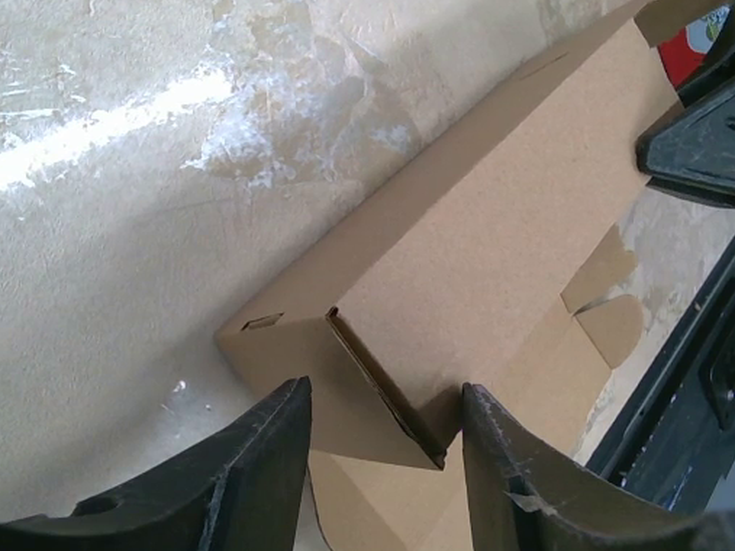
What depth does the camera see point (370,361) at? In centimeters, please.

roughly 13.5cm

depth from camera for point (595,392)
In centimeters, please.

roughly 34.5cm

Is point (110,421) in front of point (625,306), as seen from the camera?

yep

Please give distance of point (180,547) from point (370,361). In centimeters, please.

roughly 7.6cm

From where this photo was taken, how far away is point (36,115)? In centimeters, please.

roughly 17.6cm

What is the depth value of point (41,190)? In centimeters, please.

roughly 17.6cm

